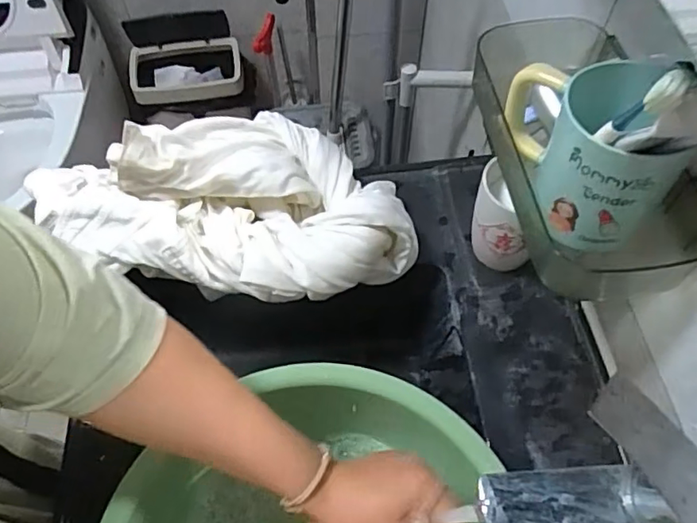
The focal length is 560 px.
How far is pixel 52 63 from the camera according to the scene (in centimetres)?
137.2

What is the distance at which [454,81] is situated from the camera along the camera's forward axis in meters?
0.822

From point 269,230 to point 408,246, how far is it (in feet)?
0.442

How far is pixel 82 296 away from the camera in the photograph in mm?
308

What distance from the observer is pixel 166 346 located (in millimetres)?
359

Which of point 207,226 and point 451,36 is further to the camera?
point 451,36

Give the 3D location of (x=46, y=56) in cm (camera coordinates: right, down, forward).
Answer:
(-74.9, -50.9, 136.5)

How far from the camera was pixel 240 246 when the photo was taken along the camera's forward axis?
0.515 metres

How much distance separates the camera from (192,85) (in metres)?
1.687

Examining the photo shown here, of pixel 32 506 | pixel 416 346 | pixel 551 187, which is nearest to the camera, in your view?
pixel 551 187

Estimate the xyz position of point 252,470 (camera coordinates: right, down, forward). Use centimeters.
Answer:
(-6.6, 14.2, 37.9)

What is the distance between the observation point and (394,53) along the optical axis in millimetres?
1184

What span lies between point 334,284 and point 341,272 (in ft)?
0.048

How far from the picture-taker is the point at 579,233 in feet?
1.288

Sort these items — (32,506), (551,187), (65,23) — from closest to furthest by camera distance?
(551,187), (32,506), (65,23)

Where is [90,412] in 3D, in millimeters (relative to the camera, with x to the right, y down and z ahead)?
(-159, 93, 339)

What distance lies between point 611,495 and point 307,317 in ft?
1.251

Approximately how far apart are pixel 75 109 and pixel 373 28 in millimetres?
805

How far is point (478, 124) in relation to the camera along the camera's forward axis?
0.875 meters

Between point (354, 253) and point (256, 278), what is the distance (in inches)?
3.61

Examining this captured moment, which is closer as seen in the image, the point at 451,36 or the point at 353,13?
the point at 451,36

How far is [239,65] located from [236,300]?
117.4 cm

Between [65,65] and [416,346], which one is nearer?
[416,346]
